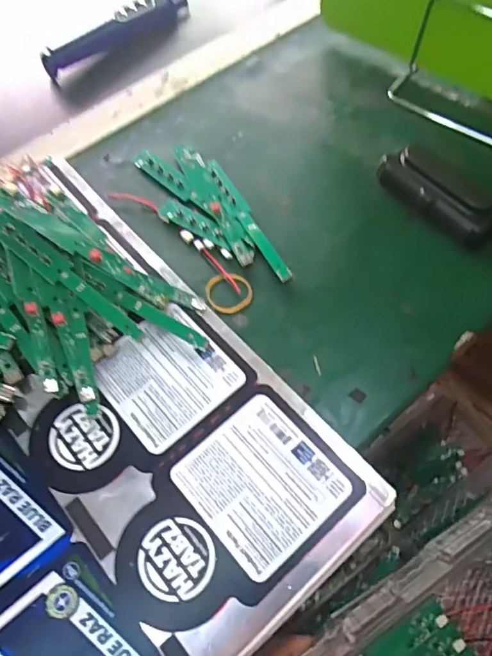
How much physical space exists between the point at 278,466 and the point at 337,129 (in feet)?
1.025

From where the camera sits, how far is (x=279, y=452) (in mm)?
312

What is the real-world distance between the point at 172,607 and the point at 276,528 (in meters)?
0.070

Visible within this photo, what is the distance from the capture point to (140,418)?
1.072ft

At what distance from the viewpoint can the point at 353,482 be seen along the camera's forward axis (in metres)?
0.304

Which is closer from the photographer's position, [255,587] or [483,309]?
[255,587]

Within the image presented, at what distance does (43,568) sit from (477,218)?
1.270ft

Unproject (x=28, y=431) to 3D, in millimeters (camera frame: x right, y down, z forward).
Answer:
(-139, 66, 325)

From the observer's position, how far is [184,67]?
0.508 metres

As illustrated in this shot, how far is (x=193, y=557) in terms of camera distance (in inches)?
11.33

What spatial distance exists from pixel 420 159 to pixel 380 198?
0.049 m

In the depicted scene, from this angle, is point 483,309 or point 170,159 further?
point 170,159

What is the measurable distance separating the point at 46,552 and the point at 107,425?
3.09 inches

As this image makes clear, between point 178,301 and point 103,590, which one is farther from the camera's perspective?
point 178,301

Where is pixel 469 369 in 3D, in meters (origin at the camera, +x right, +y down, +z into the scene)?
(0.426, 0.080, 0.964)

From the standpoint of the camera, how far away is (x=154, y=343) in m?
0.350

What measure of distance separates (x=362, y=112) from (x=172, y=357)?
0.297m

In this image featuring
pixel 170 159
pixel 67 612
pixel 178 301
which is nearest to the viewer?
pixel 67 612

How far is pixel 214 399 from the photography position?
331mm

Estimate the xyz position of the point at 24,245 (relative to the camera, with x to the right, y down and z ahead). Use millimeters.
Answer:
(-153, -57, 349)

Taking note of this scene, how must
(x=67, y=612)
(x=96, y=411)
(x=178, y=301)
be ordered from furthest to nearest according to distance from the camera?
(x=178, y=301) > (x=96, y=411) > (x=67, y=612)

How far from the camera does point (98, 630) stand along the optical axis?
273mm

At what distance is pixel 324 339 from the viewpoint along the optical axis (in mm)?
363
